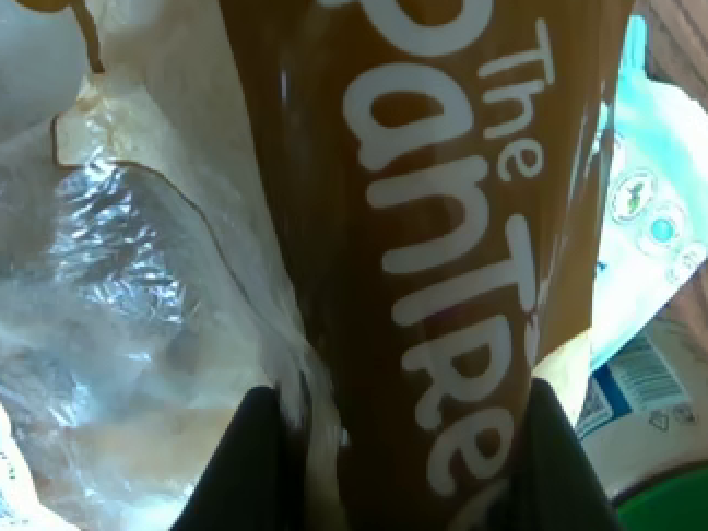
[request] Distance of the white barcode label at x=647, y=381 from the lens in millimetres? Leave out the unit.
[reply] 184
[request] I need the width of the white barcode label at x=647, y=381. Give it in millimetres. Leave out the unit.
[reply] 14
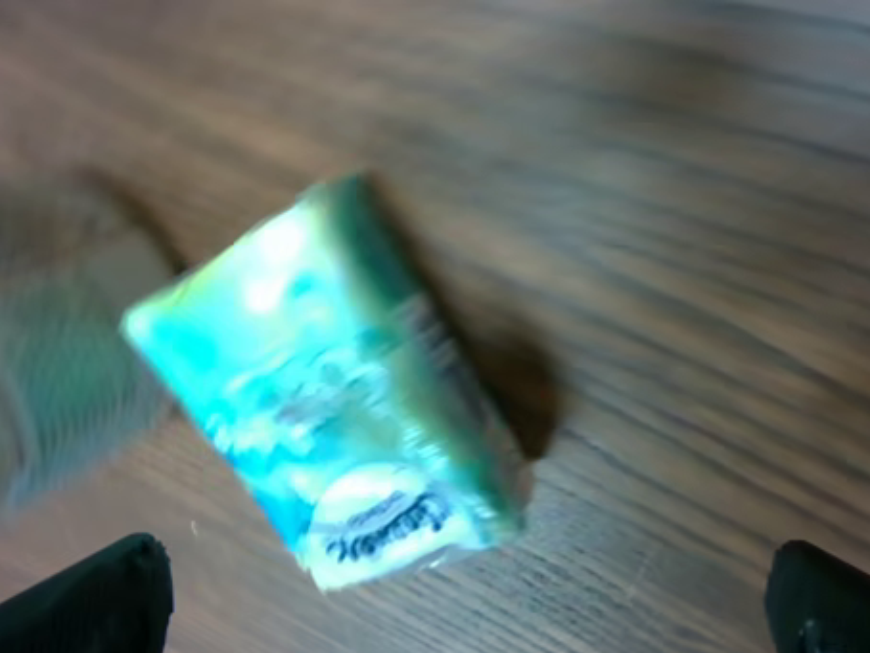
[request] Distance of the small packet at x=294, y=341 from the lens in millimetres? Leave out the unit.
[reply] 109
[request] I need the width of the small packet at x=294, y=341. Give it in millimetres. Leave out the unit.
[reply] 49
